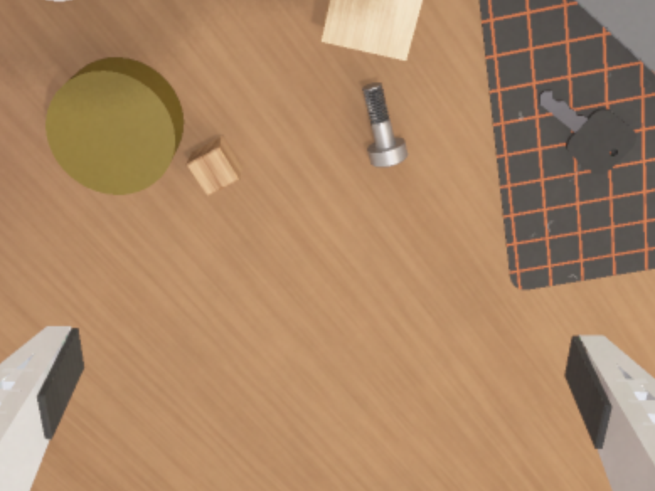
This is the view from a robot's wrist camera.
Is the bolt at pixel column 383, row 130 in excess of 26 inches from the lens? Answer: no
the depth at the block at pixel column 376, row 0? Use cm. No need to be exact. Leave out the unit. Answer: 35
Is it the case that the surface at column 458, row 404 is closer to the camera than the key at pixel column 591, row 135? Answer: no
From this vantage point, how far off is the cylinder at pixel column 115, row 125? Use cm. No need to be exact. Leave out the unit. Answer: 38
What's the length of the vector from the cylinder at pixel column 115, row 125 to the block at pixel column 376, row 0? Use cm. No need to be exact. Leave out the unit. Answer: 13
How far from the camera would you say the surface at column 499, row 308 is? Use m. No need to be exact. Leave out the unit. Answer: 0.45
